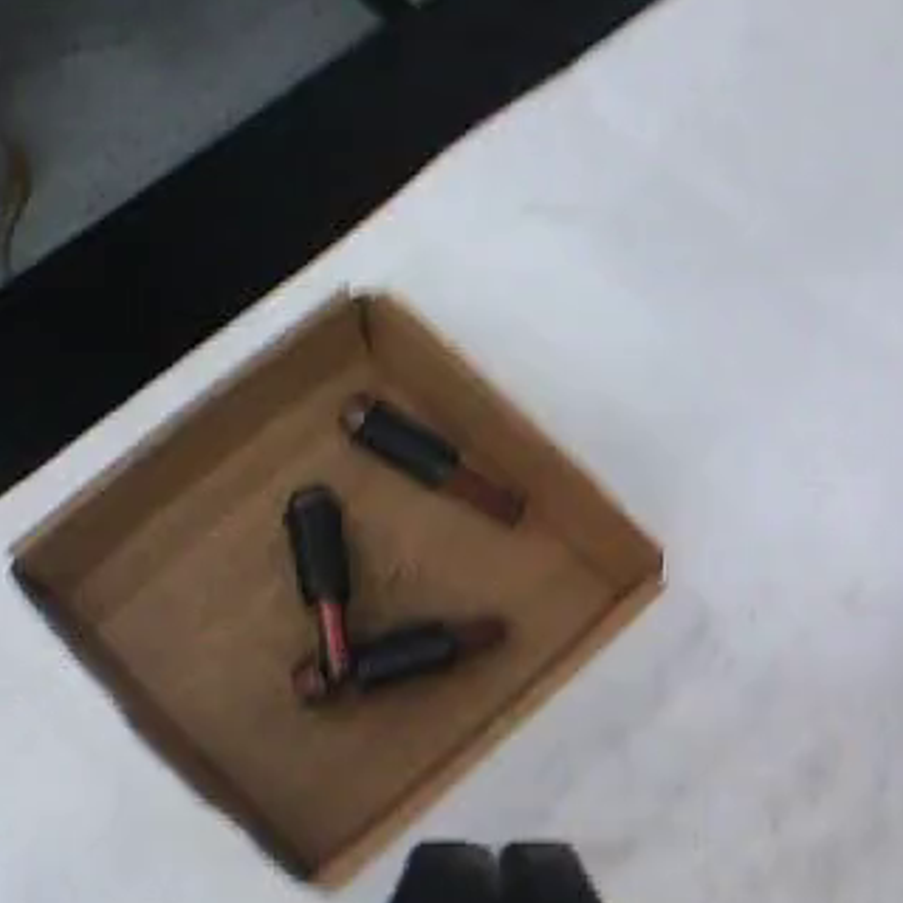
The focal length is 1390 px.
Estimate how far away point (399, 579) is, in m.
0.48
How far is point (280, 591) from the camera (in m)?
0.48
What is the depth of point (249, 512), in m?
0.48
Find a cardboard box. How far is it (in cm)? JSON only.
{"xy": [162, 574], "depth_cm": 47.5}
